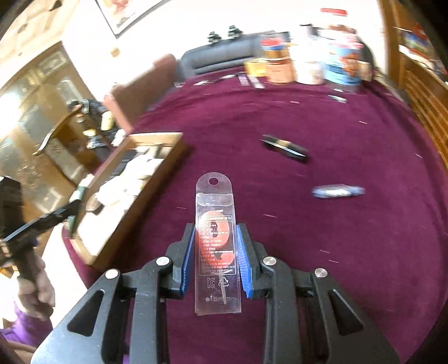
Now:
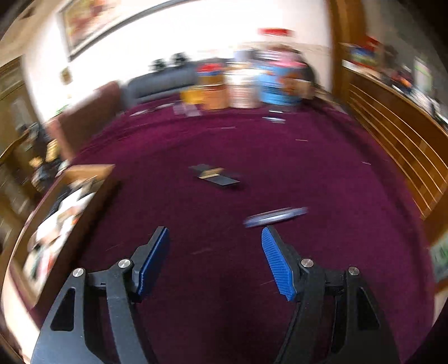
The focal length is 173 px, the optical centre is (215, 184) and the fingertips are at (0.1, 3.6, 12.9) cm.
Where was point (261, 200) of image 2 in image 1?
[326, 174]
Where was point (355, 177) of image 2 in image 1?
[407, 167]
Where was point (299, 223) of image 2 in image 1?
[356, 202]
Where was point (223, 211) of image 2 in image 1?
[292, 181]
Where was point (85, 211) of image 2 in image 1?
[154, 175]
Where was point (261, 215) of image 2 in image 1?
[326, 188]
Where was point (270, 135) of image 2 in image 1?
[332, 113]
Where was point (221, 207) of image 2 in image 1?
[290, 177]
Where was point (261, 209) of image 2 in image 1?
[326, 183]
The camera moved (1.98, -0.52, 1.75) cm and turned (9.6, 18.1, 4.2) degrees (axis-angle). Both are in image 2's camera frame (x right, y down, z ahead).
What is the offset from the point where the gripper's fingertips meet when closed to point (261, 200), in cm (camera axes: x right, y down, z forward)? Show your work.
Same point in image 1: (326, 174)
Lens distortion: too large to triangulate
Depth ≈ 21.8 cm
Right of the camera = (x - centre x) * depth / focal length = (261 - 215) * 21.8 / 173 = 5.8 cm
Down from the camera = (y - centre y) * depth / focal length = (200 - 184) * 21.8 / 173 = 2.0 cm
From the fingertips = (right, down, depth) - fingertips = (5.8, 2.0, 21.8) - (0.1, 3.6, 12.9) = (5.7, -1.6, 8.9) cm
Would closing now pinch that exact spot? no
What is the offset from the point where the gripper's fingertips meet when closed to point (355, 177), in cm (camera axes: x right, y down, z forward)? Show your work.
Same point in image 1: (407, 167)
Lens distortion: too large to triangulate
Depth ≈ 21.1 cm
Right of the camera ≈ 22.6 cm
Down from the camera ≈ -1.1 cm
From the fingertips = (right, down, depth) - fingertips = (22.6, -1.1, 21.1) - (0.1, 3.6, 12.9) = (22.5, -4.7, 8.2) cm
Would closing now pinch that exact spot? no
